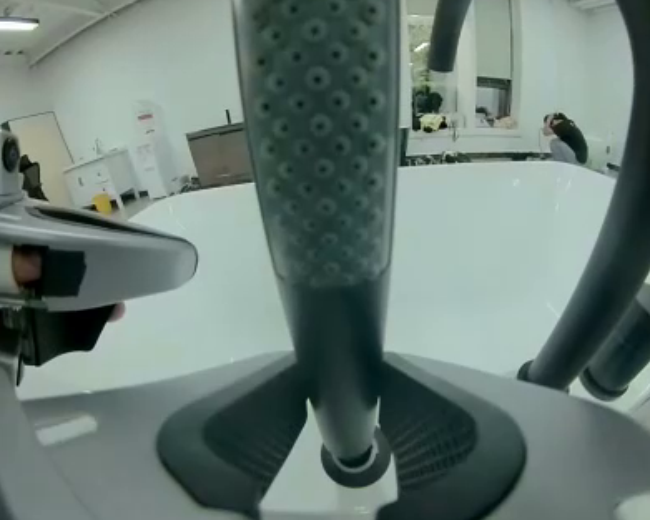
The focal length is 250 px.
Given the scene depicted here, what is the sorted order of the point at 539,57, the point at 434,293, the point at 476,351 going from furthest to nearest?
the point at 539,57 → the point at 434,293 → the point at 476,351

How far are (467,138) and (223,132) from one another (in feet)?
9.596

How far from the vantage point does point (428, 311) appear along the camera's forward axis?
79.9 cm

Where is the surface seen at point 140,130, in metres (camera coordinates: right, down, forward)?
(-2.308, -1.523, 2.498)

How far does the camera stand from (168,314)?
0.721 metres

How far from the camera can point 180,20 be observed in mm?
1997

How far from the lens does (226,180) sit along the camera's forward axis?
2.650 meters

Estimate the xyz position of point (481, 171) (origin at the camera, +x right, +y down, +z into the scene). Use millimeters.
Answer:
(486, -268, 667)

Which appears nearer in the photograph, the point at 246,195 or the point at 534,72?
the point at 246,195

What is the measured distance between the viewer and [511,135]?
259.7 cm

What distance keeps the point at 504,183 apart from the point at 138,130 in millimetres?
3673

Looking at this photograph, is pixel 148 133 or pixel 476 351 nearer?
pixel 476 351

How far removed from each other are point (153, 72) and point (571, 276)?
13.582 ft

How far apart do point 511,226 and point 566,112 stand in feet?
12.197

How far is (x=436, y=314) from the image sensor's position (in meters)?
0.791

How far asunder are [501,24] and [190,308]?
4293 millimetres

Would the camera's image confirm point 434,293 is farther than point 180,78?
No

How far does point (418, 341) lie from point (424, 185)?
1.575 ft

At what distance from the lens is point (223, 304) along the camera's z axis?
0.776m

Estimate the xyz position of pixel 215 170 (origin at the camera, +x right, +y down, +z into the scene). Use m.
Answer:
(-1.225, -0.967, 2.568)

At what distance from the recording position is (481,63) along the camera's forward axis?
7.512 ft

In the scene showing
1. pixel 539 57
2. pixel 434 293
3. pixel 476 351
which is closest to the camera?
pixel 476 351

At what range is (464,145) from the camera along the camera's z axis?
274.0 cm
